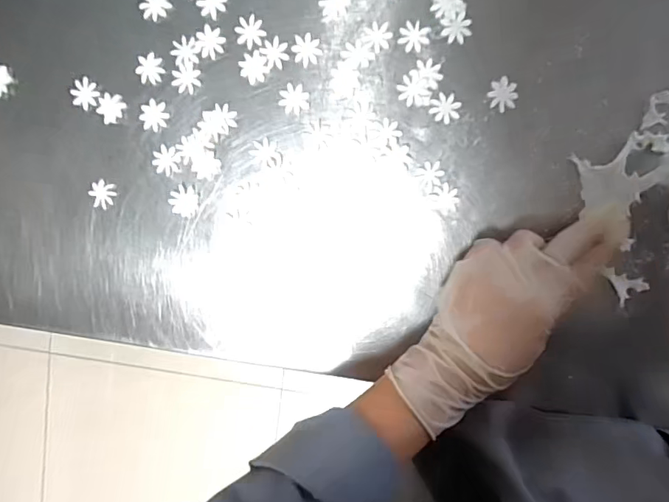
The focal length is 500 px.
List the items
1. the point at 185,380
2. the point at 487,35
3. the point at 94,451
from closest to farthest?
1. the point at 487,35
2. the point at 94,451
3. the point at 185,380

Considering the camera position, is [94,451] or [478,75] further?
[94,451]

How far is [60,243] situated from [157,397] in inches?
50.45

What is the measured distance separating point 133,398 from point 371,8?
143.6 cm

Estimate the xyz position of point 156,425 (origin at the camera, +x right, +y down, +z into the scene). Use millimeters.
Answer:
(-539, 531, 1548)

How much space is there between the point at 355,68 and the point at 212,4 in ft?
0.36

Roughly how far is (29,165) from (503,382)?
0.38 meters

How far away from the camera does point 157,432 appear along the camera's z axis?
1.55 m

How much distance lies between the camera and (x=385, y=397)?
0.31 m

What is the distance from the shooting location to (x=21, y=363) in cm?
126.8

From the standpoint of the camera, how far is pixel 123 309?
39.9cm

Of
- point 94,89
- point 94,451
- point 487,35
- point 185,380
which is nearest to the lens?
point 487,35

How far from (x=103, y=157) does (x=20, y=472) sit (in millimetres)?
1276

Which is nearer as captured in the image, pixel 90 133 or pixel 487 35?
pixel 487 35

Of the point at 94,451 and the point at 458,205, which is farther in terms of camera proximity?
the point at 94,451

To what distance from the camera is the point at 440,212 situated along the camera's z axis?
1.148ft

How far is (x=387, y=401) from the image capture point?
30.5 centimetres

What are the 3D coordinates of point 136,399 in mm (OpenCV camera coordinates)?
(-579, 436, 1503)

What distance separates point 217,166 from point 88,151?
0.10 metres

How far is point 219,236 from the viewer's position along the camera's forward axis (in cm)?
37.8

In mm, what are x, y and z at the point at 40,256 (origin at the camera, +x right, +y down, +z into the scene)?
(-228, 4, 402)

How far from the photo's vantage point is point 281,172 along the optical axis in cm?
36.3

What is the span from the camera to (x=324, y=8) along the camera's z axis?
343mm
